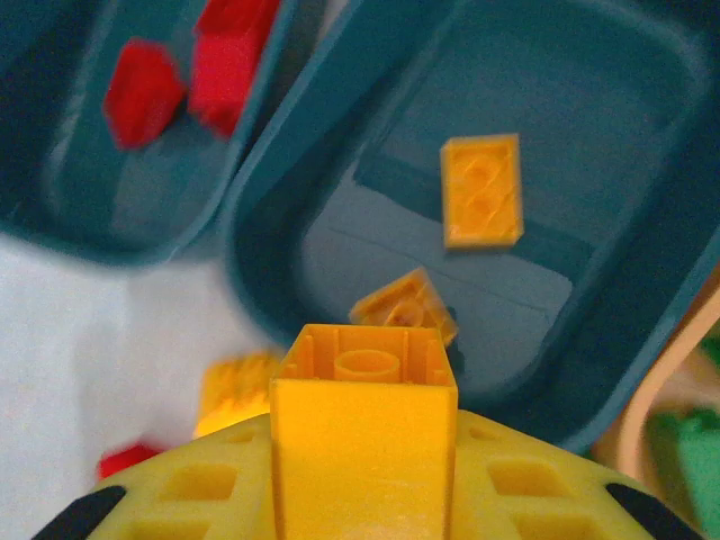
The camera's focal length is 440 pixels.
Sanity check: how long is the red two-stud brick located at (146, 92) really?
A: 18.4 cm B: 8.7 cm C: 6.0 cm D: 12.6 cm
C
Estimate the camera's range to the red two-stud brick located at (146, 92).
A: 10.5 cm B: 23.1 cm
B
